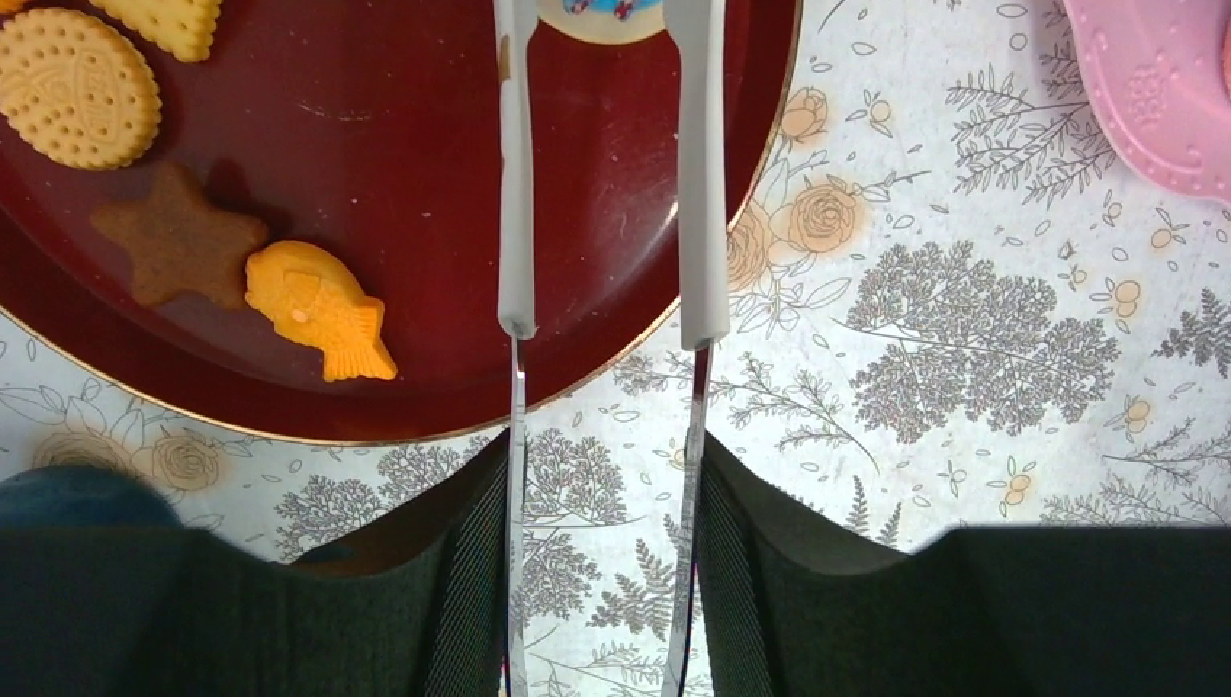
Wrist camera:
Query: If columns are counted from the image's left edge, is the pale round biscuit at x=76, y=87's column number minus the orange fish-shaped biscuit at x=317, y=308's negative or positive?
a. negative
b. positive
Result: a
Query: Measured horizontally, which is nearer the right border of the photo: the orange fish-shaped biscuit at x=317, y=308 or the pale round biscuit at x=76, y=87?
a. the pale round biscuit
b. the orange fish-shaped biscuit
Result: b
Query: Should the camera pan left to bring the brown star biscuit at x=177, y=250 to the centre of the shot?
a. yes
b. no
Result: a
